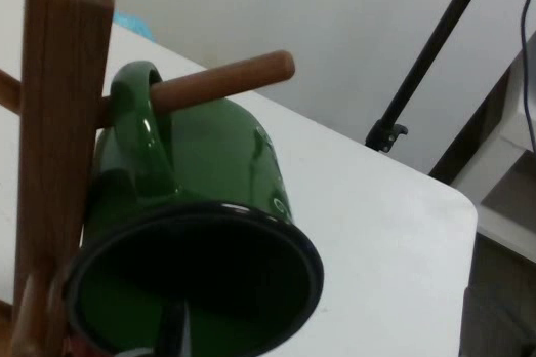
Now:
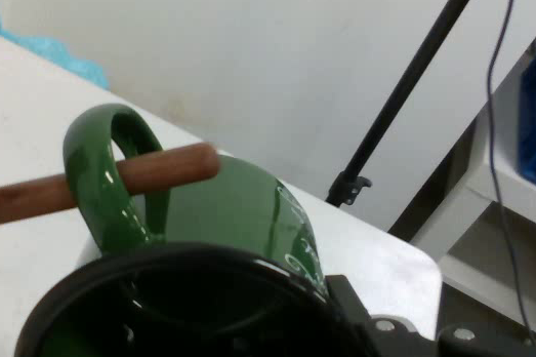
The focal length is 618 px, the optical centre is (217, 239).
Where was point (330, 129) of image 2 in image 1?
[365, 81]
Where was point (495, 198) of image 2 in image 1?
[530, 148]
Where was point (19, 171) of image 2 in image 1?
hidden
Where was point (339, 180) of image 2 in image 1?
[376, 127]
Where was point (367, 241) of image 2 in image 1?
[405, 183]
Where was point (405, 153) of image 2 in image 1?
[440, 103]
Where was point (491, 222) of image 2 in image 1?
[525, 173]
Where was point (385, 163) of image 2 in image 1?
[420, 114]
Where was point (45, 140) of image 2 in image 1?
hidden
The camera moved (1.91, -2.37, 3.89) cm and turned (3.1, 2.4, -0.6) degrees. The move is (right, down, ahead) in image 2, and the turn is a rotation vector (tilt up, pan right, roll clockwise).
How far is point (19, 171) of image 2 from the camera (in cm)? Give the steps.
Same point in image 1: hidden, so can't triangulate
Estimated depth ~ 53.3 cm
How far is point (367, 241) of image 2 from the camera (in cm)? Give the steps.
Same point in image 1: (405, 183)
Lens distortion: small
With the camera's turn undone = (405, 183) rotated by (-3.1, -2.4, 0.6) degrees = (377, 219)
Disparity in y = 219 - 241 = -22 px
Pixels from centre = 219 - 239 = -20 px
Depth = (focal length * move down - pixels from centre * move ahead) / disparity = (618 * (-2.37) - (-20) * 3.89) / (-22) = (-1464.66 - (-77.8)) / (-22) = -1386.86 / (-22) = 63.0 cm
